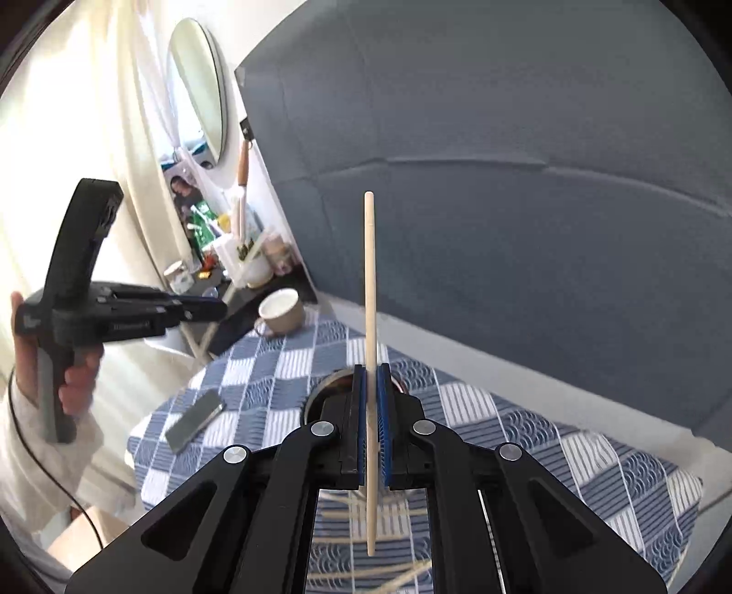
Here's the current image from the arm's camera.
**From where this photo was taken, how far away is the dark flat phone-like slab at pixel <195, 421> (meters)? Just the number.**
0.459

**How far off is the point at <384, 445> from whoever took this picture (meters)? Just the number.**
0.076

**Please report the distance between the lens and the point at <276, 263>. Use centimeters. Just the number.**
71.3

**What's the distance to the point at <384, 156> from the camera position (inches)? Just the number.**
13.4

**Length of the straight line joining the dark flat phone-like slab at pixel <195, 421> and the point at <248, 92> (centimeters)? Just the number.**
70.4

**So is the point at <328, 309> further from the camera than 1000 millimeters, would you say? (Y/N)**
N

